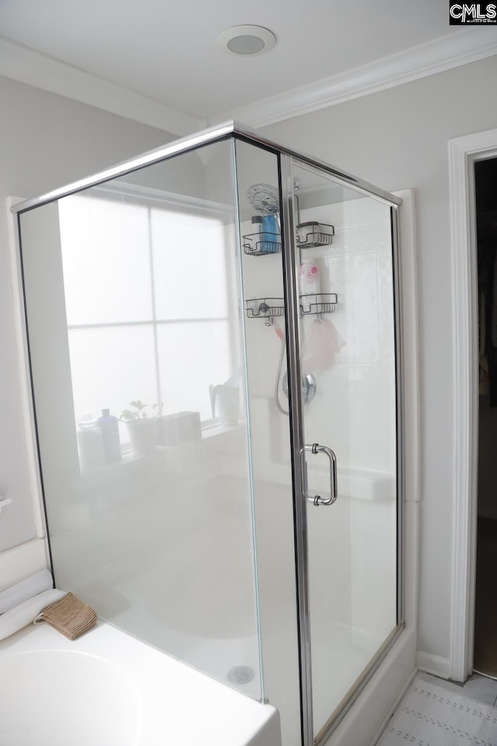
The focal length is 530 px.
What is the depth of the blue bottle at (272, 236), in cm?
126.6
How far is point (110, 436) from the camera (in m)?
1.635
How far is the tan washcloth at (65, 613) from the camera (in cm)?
175.8
